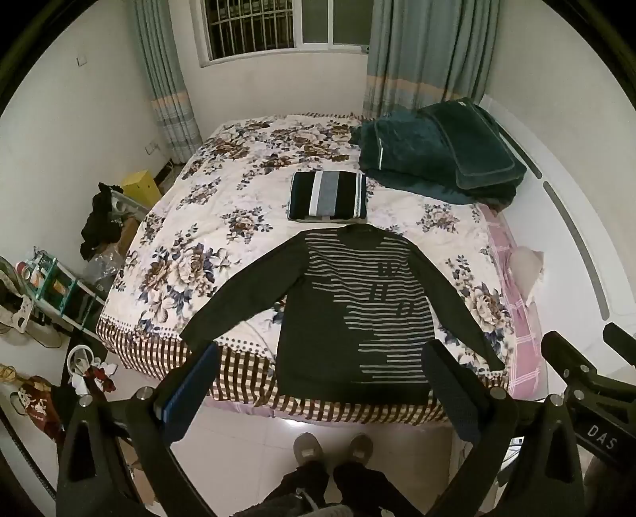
range point (250, 65) to the bed near (190, 222) (cm): 142
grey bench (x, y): Not in the image.
dark striped sweater in frame: Yes.
pixel of the folded striped garment: (327, 195)
